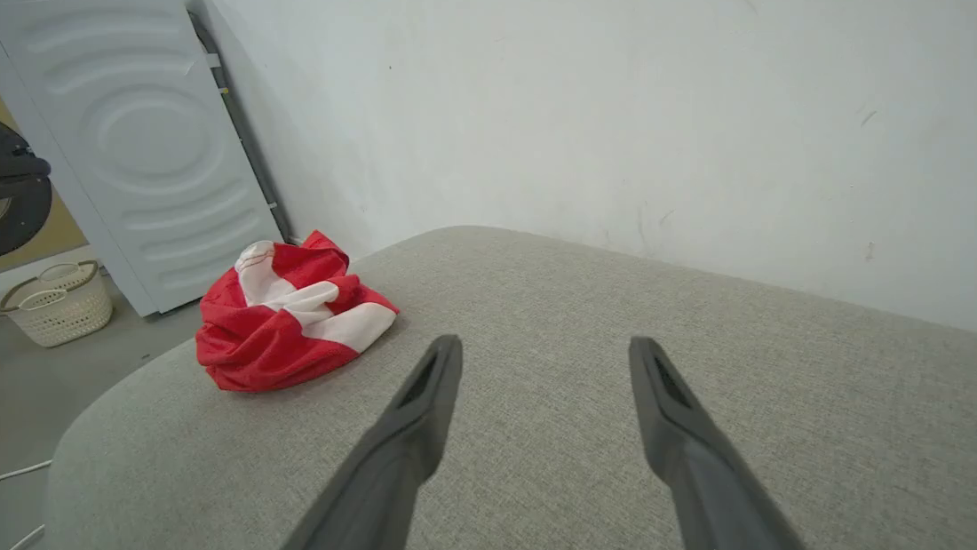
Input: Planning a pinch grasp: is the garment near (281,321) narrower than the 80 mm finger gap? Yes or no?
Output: no
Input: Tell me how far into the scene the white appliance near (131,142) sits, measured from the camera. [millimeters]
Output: ~1207 mm
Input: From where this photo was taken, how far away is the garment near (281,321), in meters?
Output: ~0.300 m
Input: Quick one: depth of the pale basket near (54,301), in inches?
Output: ~49.5 in
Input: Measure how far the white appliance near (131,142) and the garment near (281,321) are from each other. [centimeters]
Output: ~141.6 cm
